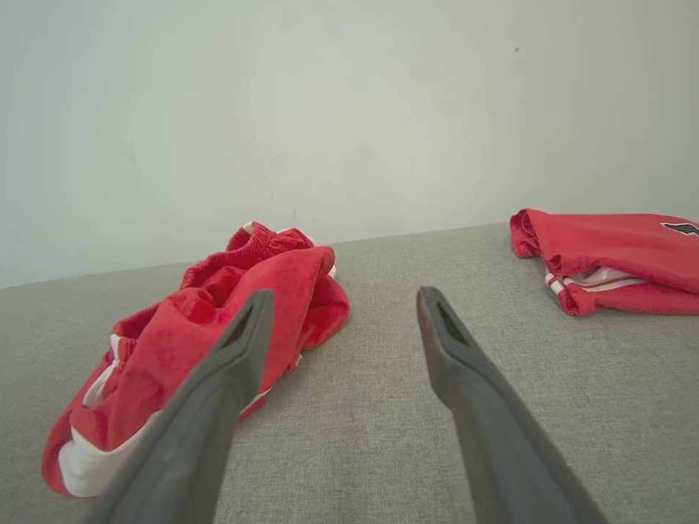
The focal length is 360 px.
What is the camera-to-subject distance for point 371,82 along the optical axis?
54.1cm

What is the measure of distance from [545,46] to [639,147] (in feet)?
0.75

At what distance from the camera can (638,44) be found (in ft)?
1.60

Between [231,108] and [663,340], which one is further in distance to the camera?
[231,108]

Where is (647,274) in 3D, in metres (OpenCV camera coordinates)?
(0.230, 0.010, 0.266)

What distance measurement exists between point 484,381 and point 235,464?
0.19m

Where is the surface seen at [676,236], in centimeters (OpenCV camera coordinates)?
(29.8, -2.3, 31.1)

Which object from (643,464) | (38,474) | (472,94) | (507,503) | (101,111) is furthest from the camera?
(101,111)

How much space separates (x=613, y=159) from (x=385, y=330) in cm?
53.5

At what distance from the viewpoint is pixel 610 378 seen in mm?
219

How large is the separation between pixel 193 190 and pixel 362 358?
0.51 metres

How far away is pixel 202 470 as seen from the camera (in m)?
0.06

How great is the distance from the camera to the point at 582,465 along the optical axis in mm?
180

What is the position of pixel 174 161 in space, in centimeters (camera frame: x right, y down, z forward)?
(-30.2, -17.3, 61.7)

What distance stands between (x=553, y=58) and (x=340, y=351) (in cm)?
53.2

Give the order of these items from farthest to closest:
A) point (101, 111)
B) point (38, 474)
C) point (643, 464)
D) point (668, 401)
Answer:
point (101, 111), point (38, 474), point (668, 401), point (643, 464)

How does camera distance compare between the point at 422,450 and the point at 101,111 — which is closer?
the point at 422,450

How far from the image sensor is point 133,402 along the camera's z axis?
18.8cm

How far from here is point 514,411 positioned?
0.07 meters

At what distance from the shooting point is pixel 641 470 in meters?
0.17

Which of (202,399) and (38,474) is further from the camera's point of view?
(38,474)

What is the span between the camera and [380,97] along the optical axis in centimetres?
54.9

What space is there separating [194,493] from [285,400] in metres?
0.19
